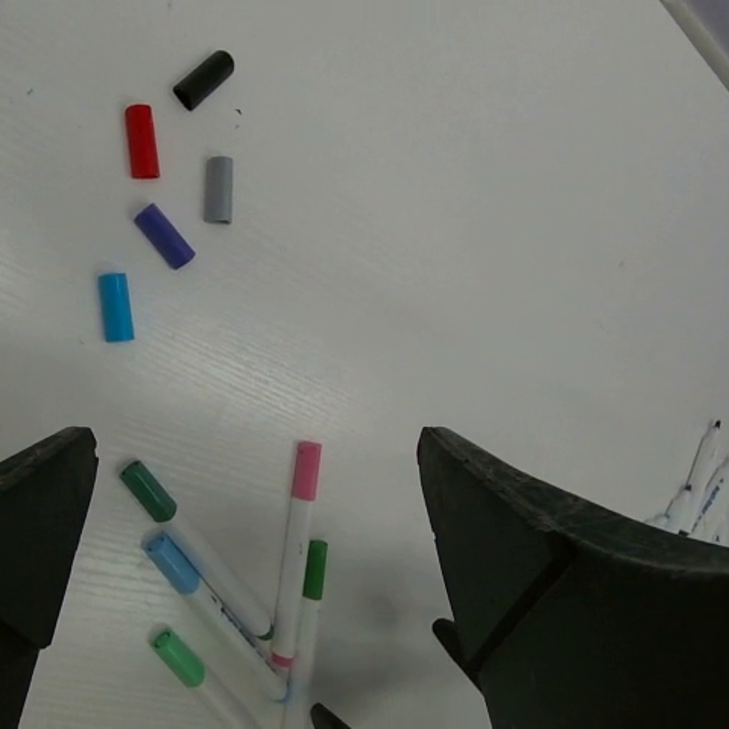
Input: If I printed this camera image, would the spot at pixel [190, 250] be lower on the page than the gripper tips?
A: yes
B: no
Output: B
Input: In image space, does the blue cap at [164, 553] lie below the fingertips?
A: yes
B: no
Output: A
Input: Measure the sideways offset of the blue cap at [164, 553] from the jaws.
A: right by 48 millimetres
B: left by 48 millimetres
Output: B
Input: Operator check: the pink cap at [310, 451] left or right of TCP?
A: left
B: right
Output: B
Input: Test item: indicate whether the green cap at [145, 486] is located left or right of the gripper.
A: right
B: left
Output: B
